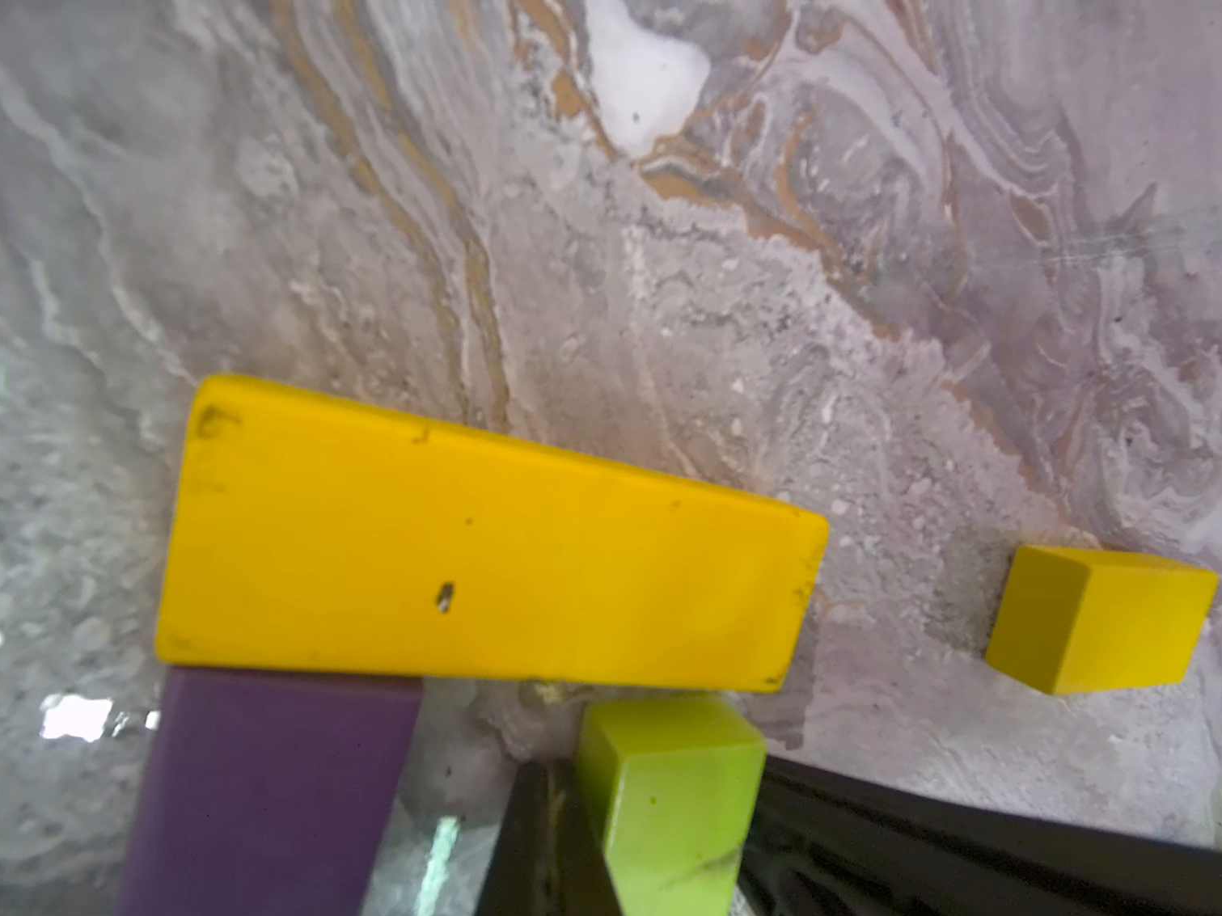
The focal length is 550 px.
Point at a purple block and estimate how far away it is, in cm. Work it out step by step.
Position in the image: (264, 806)
Edges: (138, 797), (377, 850)
Apparent size = √((377 − 138)² + (850 − 797)²) = 245 px
Physical size ≈ 2.8 cm
Depth = focal length × physical size / apparent size = 550 × 2.8 / 245 = 6.3 cm
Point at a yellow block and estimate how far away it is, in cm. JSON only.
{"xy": [490, 538], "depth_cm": 6.8}
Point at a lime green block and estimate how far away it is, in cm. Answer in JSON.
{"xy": [674, 806], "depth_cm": 8.9}
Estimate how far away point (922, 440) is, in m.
0.114
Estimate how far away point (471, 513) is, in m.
0.067
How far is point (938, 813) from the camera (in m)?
0.090
